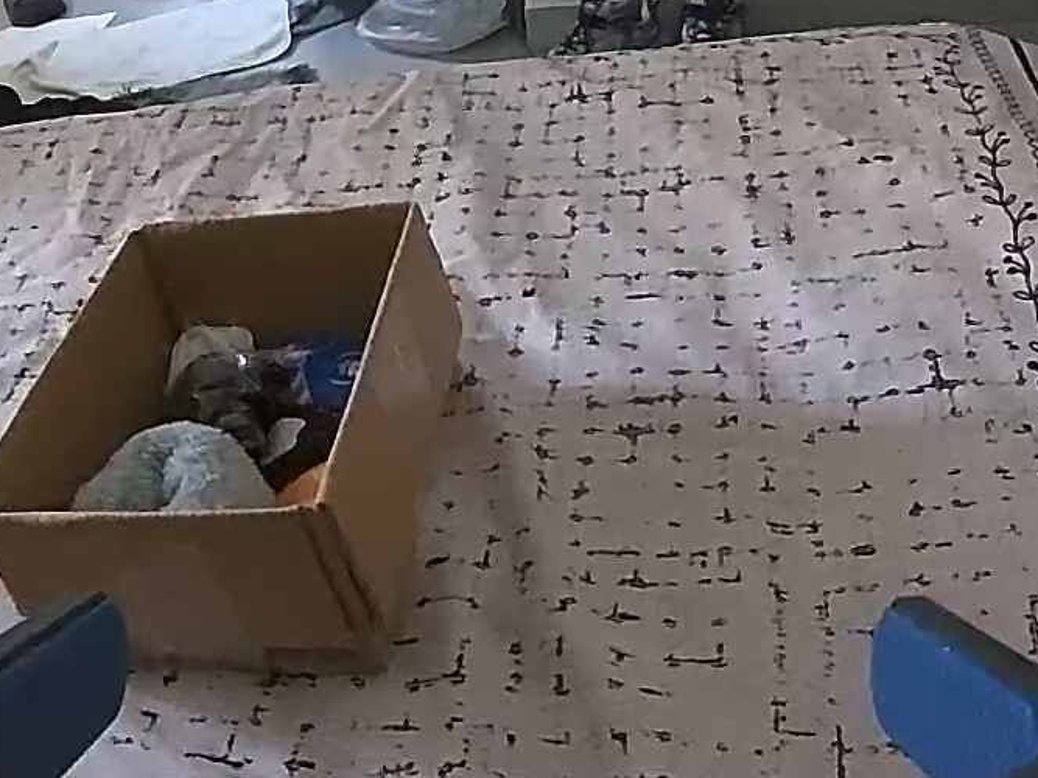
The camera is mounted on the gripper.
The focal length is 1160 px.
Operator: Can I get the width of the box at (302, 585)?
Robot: 18.0 cm.
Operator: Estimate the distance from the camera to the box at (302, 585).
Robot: 39.9 cm.
